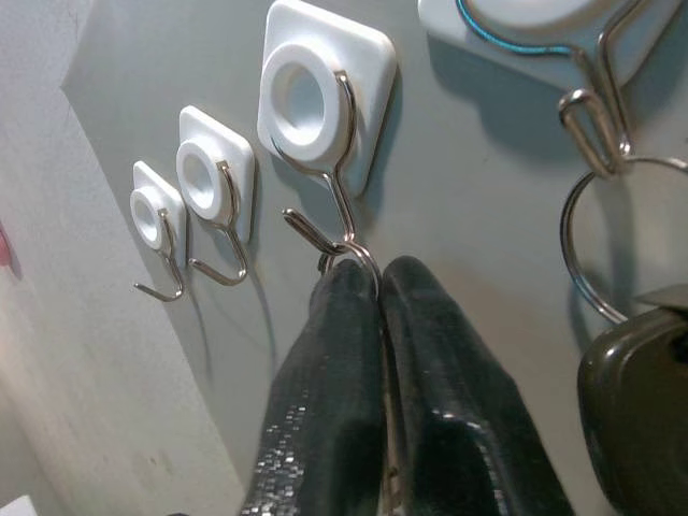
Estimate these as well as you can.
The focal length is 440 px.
Out of pixel <476, 43> and pixel <352, 240>, closest to the camera is pixel <476, 43>.
Out of pixel <405, 74> and pixel <281, 256>, closest to the camera is pixel <405, 74>.
In camera coordinates, pixel <310, 74> has a depth of 10.9 cm.
From where the picture was taken, pixel <352, 105> is about 10.3 cm away.
